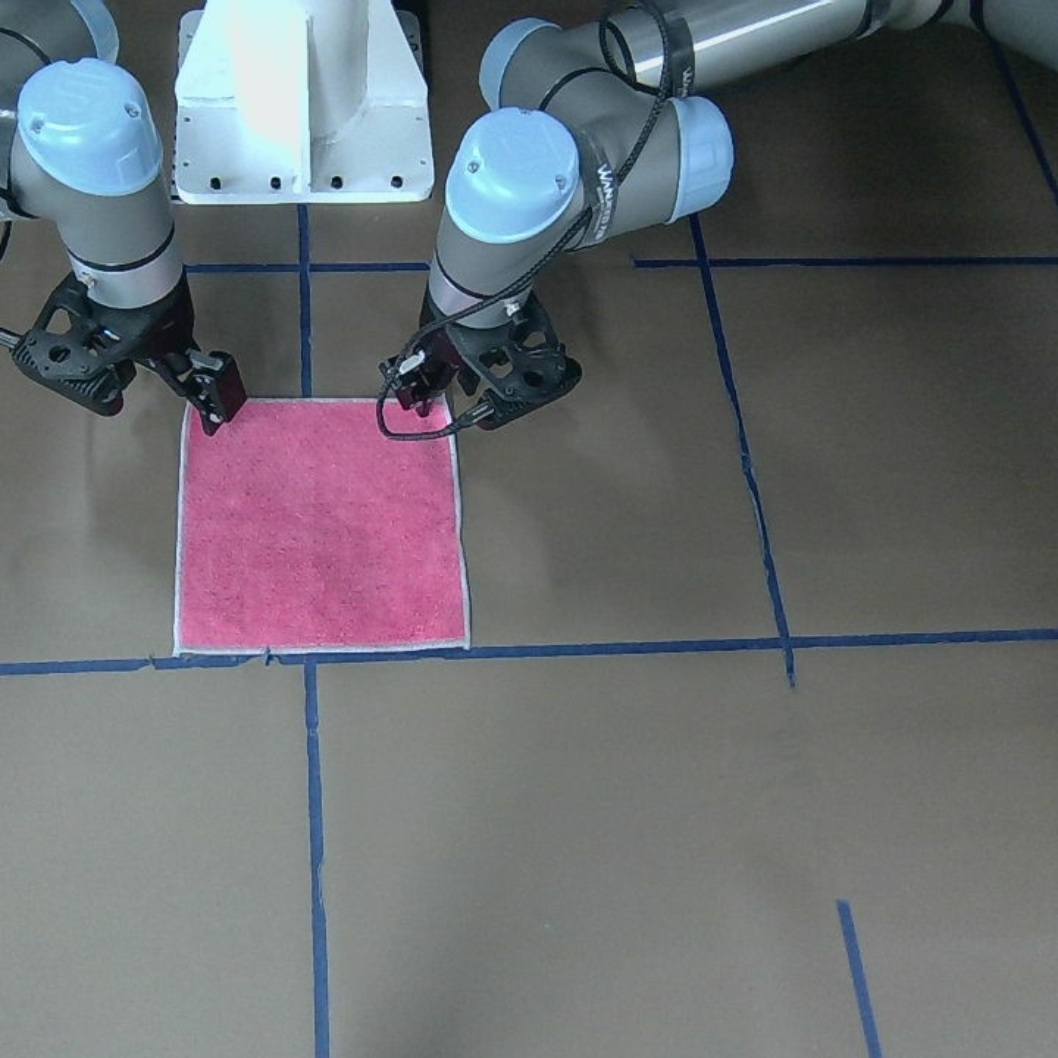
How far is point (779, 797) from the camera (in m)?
0.806
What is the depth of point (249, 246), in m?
1.008
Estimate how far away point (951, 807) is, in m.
0.806
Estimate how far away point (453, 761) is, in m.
0.804
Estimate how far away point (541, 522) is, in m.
0.892
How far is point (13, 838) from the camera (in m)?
0.768
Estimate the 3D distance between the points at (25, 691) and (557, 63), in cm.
62.0
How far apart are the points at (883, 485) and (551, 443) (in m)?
0.302
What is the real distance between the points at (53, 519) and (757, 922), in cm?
64.8
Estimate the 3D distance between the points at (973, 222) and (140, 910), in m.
1.043
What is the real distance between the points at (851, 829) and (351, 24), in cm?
82.1
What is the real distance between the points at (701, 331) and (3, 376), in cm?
65.7
